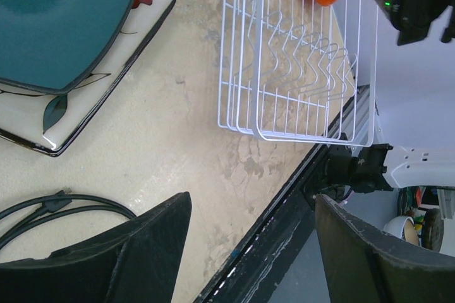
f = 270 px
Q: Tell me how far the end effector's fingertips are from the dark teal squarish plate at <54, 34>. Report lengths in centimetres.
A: 21.9 cm
